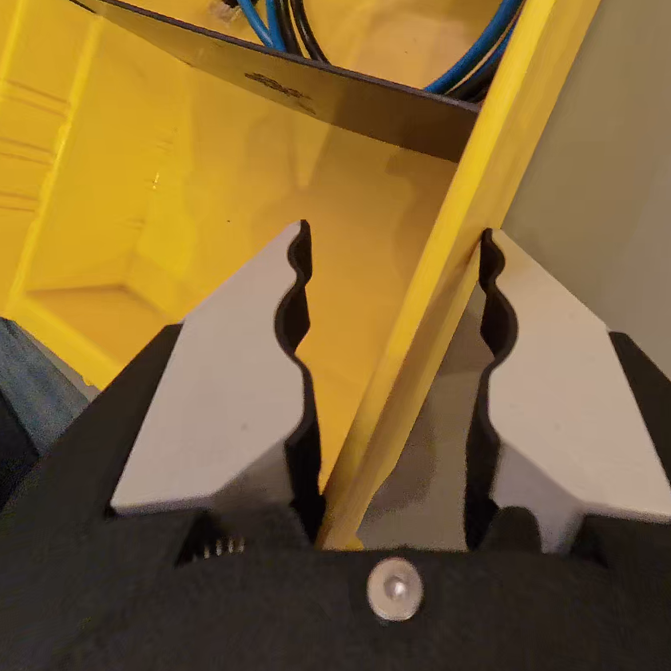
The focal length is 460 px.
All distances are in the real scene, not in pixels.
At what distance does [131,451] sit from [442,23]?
0.19 m

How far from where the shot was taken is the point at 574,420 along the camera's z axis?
2.81 inches

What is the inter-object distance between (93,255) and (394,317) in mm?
165

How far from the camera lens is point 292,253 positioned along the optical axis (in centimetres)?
11.8

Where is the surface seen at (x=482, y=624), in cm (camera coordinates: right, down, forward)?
(1.6, 2.9, 5.0)

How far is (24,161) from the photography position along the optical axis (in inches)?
8.34

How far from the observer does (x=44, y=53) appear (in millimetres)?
194

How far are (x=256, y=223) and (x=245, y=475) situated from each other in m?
0.17

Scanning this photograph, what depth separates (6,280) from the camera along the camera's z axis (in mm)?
235

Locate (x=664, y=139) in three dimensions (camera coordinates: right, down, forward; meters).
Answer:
(0.115, -0.069, 0.138)

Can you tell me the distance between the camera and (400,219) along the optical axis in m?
0.19

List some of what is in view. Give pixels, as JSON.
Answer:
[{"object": "black divider", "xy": [320, 98]}]

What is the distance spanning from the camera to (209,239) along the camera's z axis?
9.48 inches

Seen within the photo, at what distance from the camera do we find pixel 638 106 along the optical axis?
14.1 cm

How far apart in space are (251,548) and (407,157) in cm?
16.0
